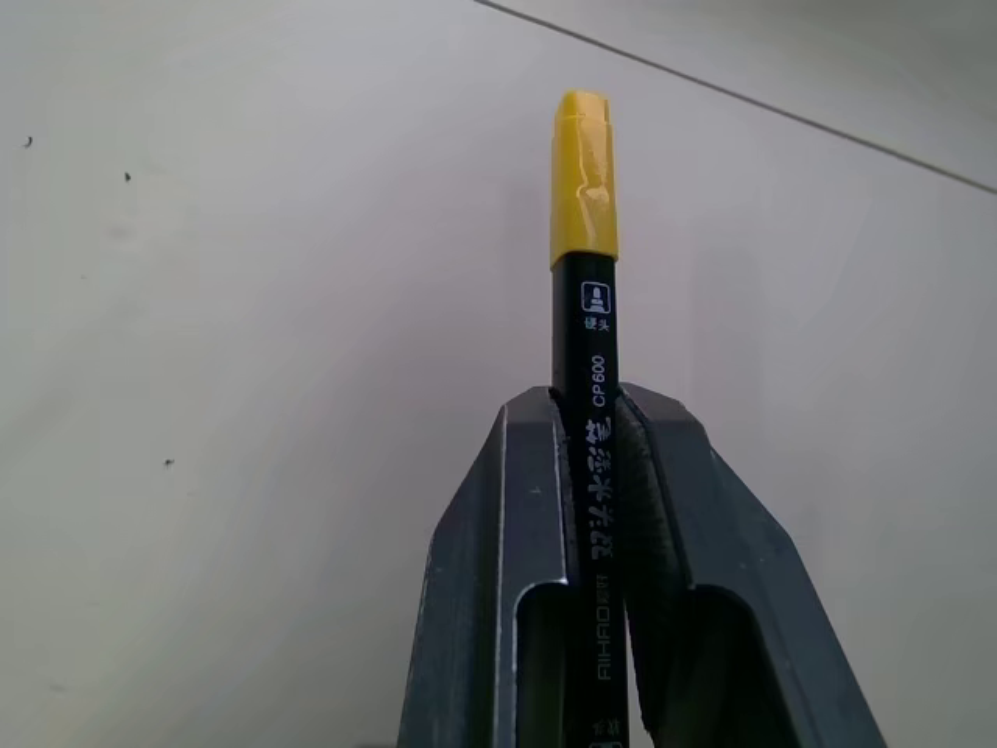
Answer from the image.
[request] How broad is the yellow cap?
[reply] 0.4 in.
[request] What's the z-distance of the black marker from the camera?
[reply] 3.4 in.
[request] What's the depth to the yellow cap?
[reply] 4.0 in.
